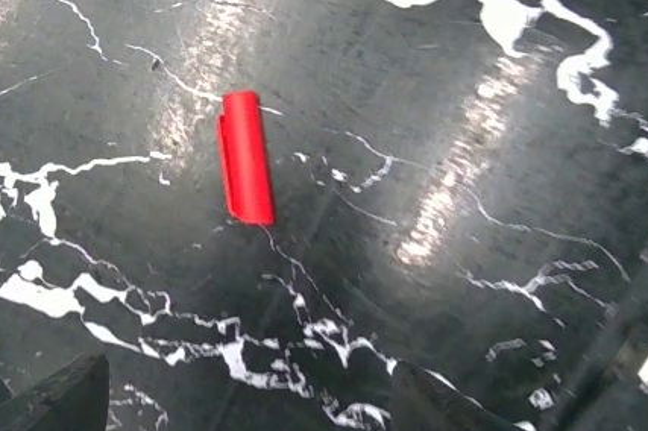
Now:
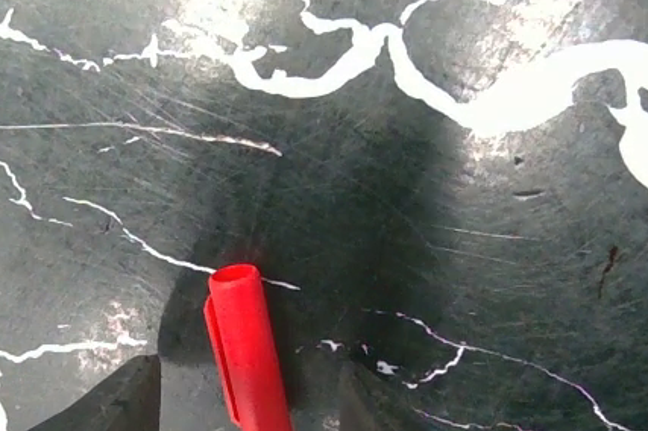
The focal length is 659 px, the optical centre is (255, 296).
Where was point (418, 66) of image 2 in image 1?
out of view
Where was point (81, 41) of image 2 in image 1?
out of view
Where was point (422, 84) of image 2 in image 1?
out of view
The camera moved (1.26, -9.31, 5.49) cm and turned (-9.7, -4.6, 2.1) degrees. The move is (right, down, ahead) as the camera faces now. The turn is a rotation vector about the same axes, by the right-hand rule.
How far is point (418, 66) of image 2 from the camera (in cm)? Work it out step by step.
Match in image 1: out of view, so can't triangulate
Depth ≈ 12.2 cm
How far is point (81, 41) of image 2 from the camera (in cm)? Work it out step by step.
Match in image 1: out of view, so can't triangulate
Depth ≈ 12.8 cm
